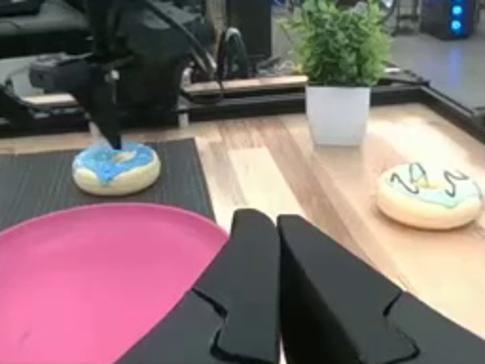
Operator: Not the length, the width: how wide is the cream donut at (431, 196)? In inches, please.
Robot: 3.1 inches
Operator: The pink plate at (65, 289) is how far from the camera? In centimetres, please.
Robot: 41.9 centimetres
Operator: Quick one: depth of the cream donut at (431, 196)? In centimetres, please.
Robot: 48.3 centimetres
